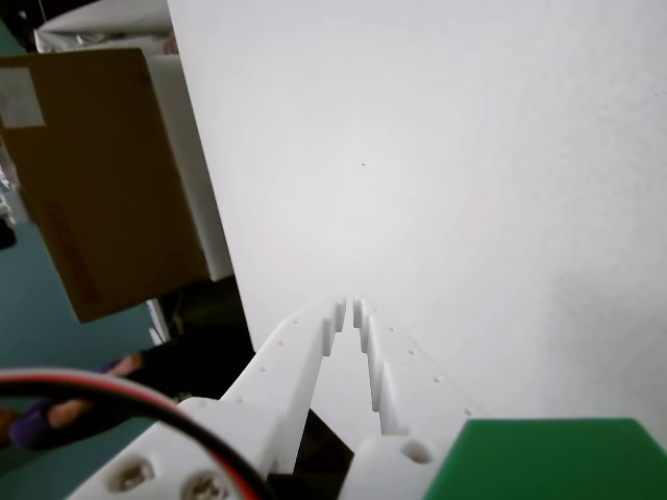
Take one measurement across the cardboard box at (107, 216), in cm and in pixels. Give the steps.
True size ~ 46.5 cm
Edges: (59, 54), (134, 304)
Size in pixels = sqrt((134 - 59)**2 + (304 - 54)**2) = 261 px
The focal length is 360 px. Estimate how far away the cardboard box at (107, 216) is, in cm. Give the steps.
Depth = focal length * true size / size in pixels = 360 * 46.5 / 261 = 64.1 cm
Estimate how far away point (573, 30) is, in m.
0.10
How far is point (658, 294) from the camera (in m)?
0.11
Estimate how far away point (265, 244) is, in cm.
36.6
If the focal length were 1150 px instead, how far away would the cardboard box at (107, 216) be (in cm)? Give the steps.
Depth = focal length * true size / size in pixels = 1150 * 46.5 / 261 = 204.9 cm
